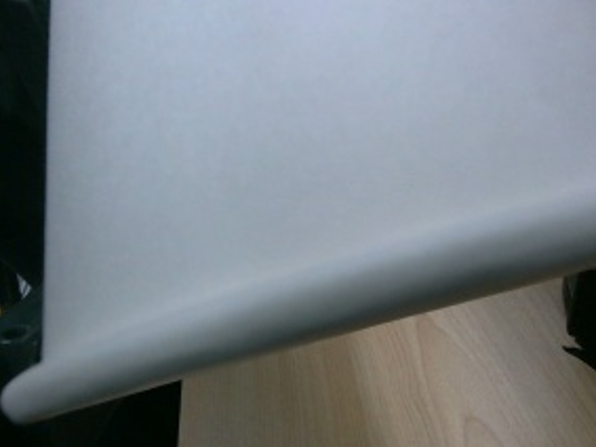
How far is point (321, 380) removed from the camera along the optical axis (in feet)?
0.720

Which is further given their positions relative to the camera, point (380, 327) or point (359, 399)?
point (380, 327)

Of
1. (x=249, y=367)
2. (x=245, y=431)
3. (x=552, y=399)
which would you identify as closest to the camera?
(x=552, y=399)

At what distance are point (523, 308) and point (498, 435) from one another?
6.5 cm

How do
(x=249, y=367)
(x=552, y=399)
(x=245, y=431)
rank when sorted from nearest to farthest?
(x=552, y=399)
(x=245, y=431)
(x=249, y=367)

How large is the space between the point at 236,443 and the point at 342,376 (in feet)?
0.184

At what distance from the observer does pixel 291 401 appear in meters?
0.216

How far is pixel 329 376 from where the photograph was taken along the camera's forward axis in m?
0.220

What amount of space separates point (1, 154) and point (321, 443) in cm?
28.6

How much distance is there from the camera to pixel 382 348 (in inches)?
8.80

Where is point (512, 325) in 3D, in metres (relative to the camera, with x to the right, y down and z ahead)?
(0.103, 0.049, 0.214)

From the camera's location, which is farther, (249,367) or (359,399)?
(249,367)

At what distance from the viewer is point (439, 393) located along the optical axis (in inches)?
7.88

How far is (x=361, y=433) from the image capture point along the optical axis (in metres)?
0.197

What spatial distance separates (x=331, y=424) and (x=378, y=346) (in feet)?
0.143

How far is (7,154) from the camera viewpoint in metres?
0.323

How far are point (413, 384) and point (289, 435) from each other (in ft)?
0.197

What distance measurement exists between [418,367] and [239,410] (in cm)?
8.7

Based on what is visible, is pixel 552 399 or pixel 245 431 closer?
pixel 552 399

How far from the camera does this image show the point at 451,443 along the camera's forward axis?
0.184 m

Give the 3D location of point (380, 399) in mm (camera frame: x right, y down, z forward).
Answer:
(37, 80, 205)

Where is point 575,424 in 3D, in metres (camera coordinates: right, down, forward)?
(0.111, 0.080, 0.176)

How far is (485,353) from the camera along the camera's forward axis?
208 millimetres
